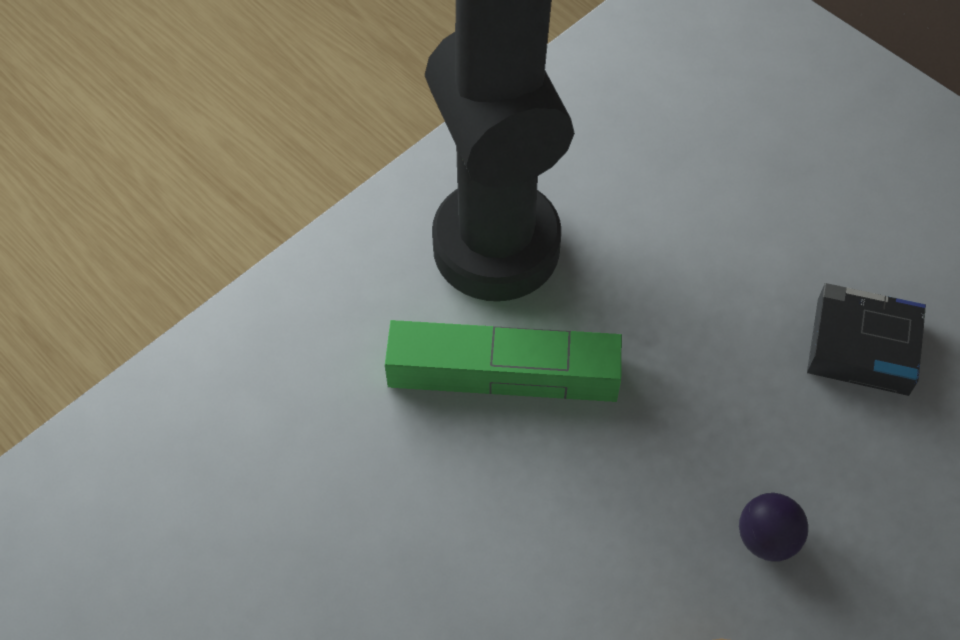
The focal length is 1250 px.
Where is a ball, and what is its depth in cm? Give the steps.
Location: (773, 527)
Edges: (739, 527), (807, 527)
Apparent size = 807 - 739 = 68 px
Real size: about 4.8 cm
Distance = focal length * real size / apparent size = 1250 * 4.8 / 68 = 88.2 cm
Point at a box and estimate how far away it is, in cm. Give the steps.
Location: (867, 339)
Edges: (814, 328), (921, 350)
Apparent size = sqrt((921 - 814)^2 + (350 - 328)^2) = 109 px
Real size: about 8.5 cm
Distance = focal length * real size / apparent size = 1250 * 8.5 / 109 = 97.5 cm
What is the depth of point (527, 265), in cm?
103.5
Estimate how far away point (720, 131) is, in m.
1.152
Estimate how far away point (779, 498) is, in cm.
91.6
